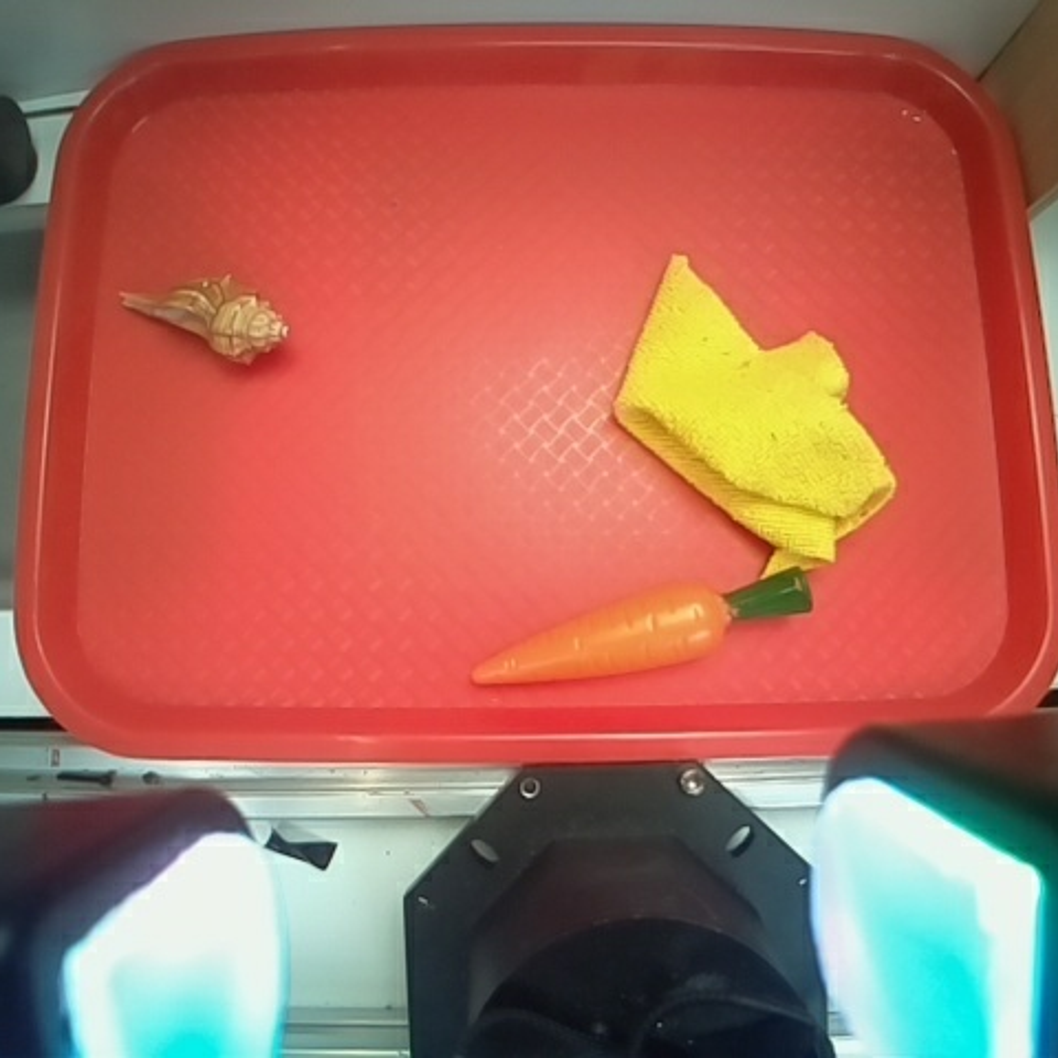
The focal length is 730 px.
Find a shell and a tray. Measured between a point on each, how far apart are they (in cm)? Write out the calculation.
Shell: pixel (217, 322), depth ≈ 26.7 cm
Tray: pixel (547, 717), depth ≈ 27.8 cm
Offset in the image plane ≈ 19.3 cm
Depth offset = 27.8 - 26.7 = 1.1 cm
Straight-line distance = sqrt(offset in the image plane^2 + depth offset^2) = sqrt(19.3^2 + 1.1^2) = 19.3 cm
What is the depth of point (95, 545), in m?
0.287
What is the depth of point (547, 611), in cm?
28.6
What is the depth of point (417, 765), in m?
0.281
